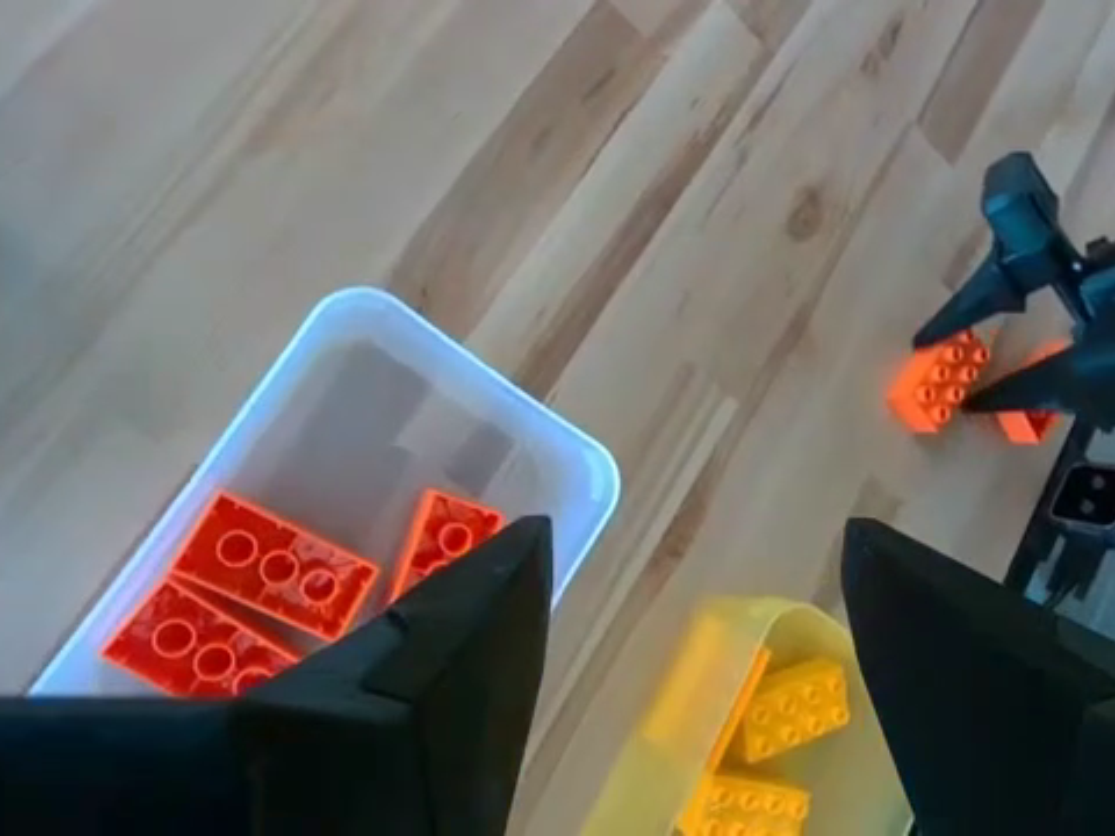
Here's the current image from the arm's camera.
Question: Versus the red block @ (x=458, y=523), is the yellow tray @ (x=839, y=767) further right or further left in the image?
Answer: right

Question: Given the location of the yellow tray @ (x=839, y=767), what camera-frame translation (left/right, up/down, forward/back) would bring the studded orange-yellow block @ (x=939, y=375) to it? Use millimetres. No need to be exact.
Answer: left 61 millimetres, down 224 millimetres and back 12 millimetres

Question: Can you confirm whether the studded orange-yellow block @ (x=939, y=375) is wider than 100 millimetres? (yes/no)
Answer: no

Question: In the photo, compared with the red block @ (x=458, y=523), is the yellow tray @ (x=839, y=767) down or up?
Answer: down

